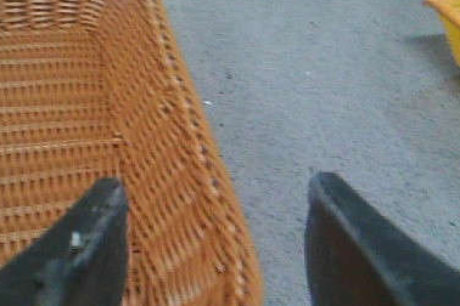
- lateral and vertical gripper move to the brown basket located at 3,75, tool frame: Left 14.0 cm / down 7.1 cm.
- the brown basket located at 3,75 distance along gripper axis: 28.5 cm.
